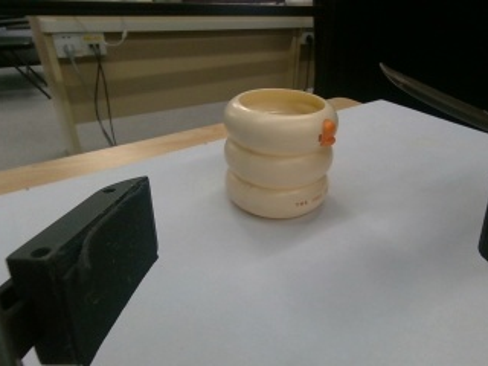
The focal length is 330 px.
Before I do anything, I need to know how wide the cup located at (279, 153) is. 9.6 cm
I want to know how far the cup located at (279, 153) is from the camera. 27.1 cm
